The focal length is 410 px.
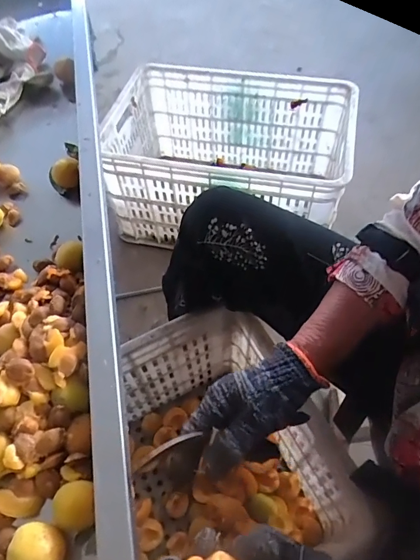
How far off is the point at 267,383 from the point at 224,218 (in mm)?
183

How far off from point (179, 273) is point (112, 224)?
495 millimetres

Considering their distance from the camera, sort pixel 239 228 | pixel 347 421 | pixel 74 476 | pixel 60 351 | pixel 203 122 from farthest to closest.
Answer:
pixel 203 122 > pixel 347 421 > pixel 239 228 > pixel 60 351 > pixel 74 476

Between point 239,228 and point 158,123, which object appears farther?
point 158,123

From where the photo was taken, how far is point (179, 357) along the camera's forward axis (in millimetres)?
654

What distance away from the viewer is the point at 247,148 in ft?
3.506

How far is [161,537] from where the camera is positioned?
65.3 cm

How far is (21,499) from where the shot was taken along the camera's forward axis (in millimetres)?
345

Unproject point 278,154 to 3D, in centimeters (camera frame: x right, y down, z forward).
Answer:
(17.9, -32.8, 106.4)

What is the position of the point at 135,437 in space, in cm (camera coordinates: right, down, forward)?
(-13.9, 29.6, 76.3)

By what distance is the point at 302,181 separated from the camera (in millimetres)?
735

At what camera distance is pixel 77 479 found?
345 millimetres

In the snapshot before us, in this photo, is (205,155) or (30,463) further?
(205,155)

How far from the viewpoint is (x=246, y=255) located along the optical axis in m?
0.451

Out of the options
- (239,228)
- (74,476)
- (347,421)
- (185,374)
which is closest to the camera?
(74,476)

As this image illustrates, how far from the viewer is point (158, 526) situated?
66.1 cm

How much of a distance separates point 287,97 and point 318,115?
0.093 meters

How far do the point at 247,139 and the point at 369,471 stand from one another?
0.834m

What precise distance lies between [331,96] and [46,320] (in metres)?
0.803

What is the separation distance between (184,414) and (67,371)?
0.434 meters

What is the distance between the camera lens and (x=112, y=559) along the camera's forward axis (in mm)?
287

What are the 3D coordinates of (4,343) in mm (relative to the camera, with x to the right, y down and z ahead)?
(-209, 65, 414)

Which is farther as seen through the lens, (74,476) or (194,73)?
(194,73)
